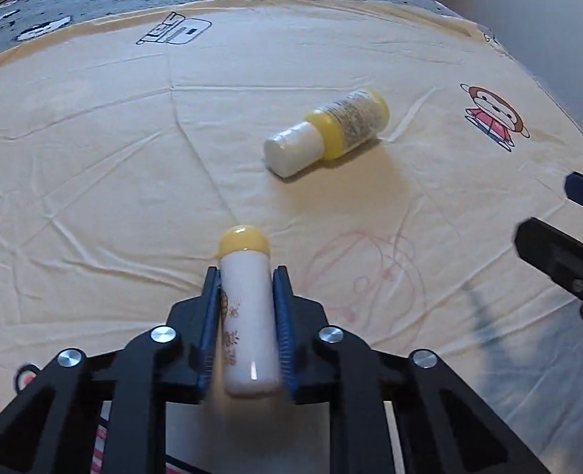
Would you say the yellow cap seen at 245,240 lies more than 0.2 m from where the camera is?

no

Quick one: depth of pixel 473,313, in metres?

about 0.135 m

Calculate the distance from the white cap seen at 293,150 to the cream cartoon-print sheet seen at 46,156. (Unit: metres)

about 0.156 m

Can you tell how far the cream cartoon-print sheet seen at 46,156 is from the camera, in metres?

about 0.146 m

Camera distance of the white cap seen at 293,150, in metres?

about 0.152 m

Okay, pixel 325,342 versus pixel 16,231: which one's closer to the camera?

pixel 325,342

